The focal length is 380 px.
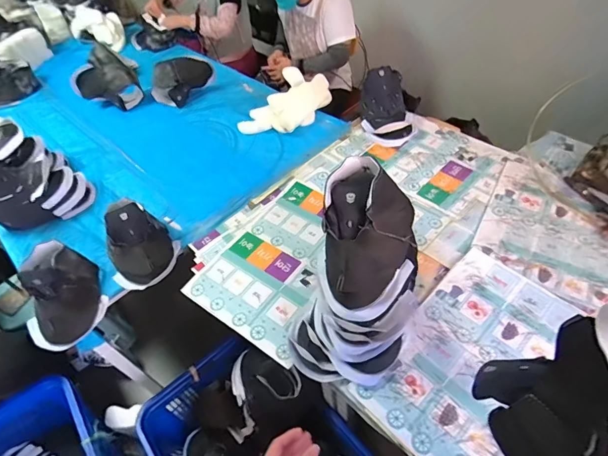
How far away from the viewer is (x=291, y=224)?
47.01 inches

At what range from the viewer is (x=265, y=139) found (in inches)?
59.19

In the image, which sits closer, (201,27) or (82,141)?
(82,141)

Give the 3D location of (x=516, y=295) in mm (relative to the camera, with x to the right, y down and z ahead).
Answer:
(558, 178, 981)

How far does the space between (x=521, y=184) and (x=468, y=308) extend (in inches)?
21.86

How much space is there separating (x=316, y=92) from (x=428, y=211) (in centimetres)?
71.3

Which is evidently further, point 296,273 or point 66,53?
point 66,53

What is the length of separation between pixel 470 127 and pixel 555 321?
1.17m

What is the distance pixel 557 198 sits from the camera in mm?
1220

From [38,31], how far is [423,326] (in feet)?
8.37

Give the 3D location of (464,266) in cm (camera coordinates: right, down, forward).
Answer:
(44.4, 10.6, 103.2)

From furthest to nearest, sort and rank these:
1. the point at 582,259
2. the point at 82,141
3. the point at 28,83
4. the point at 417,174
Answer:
1. the point at 28,83
2. the point at 82,141
3. the point at 417,174
4. the point at 582,259

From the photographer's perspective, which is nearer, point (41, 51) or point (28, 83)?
point (28, 83)

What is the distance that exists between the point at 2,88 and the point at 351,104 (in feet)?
5.96

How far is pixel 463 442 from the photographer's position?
30.36 inches

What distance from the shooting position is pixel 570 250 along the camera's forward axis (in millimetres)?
1077

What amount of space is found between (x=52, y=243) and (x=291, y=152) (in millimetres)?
834

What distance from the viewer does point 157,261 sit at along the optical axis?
1.10 metres

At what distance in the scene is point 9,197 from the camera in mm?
1184

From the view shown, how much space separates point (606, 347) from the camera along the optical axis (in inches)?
16.38

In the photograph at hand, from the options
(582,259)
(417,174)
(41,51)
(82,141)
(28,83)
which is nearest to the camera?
(582,259)

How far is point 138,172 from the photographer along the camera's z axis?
56.46 inches

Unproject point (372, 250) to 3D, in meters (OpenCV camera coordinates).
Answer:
(0.124, 0.041, 0.678)
